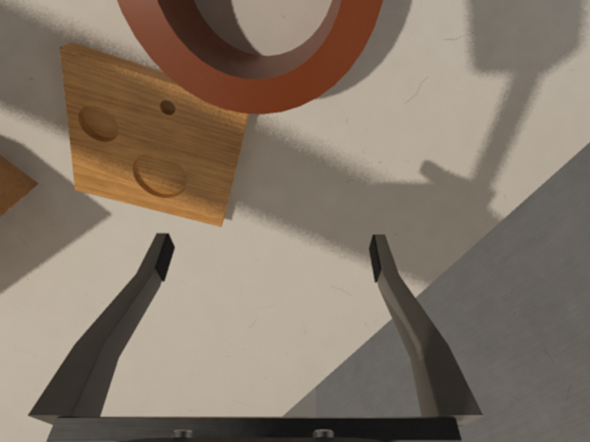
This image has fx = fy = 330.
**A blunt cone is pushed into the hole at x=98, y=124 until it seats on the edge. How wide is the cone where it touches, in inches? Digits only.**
0.9

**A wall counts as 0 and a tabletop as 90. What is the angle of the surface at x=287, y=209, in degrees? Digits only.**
90

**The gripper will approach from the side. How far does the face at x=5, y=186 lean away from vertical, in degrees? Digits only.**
0

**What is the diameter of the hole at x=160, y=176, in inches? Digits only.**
1.4

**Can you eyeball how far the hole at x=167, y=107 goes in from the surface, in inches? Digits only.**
0.2

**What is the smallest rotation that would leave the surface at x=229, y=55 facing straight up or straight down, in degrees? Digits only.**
90

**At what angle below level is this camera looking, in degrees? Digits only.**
51

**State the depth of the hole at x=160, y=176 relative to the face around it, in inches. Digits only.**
0.2

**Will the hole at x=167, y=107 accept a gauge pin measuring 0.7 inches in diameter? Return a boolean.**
false

